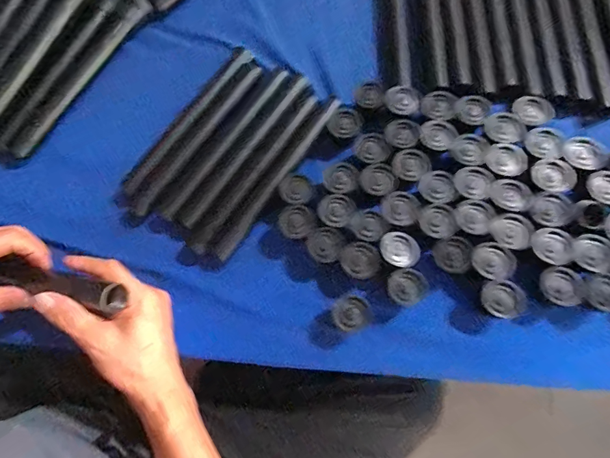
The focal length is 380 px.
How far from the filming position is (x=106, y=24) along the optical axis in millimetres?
481

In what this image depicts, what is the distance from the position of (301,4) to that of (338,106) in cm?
18.1

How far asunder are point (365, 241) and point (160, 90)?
31.2 cm

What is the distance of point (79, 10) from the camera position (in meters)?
0.47

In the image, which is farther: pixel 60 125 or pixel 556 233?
pixel 60 125

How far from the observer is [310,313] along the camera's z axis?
1.288 feet

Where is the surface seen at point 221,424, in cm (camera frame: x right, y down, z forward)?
(-10.3, 24.0, 46.9)

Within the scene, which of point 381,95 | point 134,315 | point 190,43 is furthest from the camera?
point 190,43

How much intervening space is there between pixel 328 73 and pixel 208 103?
14.7 centimetres

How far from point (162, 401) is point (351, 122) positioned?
328mm

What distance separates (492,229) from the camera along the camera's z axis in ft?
1.22

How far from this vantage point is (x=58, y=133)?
45.7 cm

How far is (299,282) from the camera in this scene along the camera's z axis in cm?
40.2

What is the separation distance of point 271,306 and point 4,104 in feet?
1.28

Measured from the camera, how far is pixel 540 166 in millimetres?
385

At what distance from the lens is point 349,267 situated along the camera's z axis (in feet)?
1.22

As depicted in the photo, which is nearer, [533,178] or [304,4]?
[533,178]

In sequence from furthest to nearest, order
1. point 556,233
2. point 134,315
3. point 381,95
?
point 381,95
point 556,233
point 134,315

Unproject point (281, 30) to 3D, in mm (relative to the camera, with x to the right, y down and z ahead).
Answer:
(-30, -259, 499)

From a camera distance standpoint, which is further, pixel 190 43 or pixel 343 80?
pixel 190 43

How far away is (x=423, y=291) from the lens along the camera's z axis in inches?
14.26

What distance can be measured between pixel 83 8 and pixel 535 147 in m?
0.55

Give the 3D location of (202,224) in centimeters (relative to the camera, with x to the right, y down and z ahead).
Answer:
(-10.9, -0.5, 40.5)
